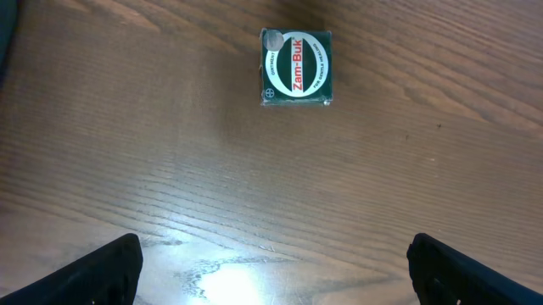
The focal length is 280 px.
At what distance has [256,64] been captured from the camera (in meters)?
0.260

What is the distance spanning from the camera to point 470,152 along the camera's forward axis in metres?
0.294

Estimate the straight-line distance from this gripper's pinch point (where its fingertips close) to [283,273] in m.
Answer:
0.196

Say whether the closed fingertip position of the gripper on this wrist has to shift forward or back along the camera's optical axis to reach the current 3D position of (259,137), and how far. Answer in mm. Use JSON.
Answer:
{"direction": "forward", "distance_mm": 167}

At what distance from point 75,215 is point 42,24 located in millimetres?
168

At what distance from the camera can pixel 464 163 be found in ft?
0.963

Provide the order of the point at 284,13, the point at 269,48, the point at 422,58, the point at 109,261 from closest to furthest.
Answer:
the point at 109,261, the point at 269,48, the point at 284,13, the point at 422,58

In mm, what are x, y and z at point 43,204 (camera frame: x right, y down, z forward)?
(-202, 45, 239)

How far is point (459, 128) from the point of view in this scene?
291mm

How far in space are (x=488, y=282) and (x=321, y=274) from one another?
231mm

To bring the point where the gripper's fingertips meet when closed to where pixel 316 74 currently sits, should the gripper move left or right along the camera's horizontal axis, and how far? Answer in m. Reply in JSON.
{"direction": "right", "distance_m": 0.039}

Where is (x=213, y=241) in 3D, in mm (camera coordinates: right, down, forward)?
(-58, 83, 261)

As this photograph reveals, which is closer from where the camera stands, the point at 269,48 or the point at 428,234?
the point at 269,48

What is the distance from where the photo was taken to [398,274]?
0.946 ft

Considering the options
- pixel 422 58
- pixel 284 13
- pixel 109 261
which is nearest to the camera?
pixel 109 261

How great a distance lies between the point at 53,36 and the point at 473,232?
454mm

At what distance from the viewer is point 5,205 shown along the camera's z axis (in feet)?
0.770

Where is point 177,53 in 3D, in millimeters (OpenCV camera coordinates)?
(-88, -91, 249)

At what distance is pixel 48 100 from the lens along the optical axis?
0.236 meters

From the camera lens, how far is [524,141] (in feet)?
0.993

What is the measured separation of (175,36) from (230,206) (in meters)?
0.164

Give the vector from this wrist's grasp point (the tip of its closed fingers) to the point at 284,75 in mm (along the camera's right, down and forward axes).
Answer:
(10, -101, 144)

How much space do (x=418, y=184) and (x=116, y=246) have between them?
28.5 cm

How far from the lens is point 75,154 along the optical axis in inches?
9.48

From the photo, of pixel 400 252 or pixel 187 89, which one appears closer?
pixel 187 89

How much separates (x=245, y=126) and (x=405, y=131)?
163mm
